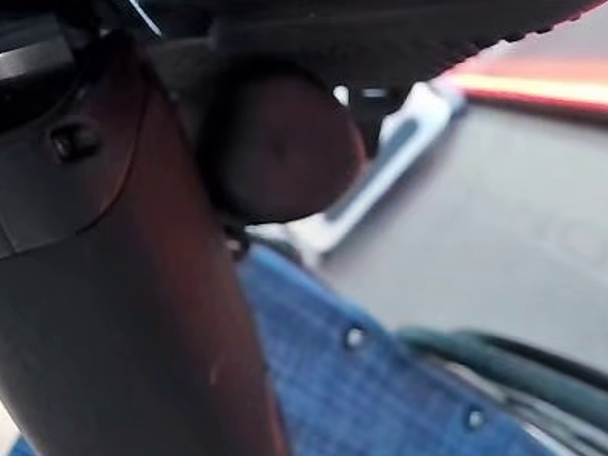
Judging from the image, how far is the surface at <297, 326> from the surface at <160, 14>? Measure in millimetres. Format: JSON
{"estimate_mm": 225}
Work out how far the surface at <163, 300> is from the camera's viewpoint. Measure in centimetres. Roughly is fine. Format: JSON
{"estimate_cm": 7}
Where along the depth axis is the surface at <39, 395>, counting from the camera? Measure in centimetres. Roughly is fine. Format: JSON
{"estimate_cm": 7}
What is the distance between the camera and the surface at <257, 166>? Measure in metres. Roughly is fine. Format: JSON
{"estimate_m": 0.07}
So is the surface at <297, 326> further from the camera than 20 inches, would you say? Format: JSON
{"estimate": false}
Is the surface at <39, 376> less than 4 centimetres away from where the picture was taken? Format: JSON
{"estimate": false}
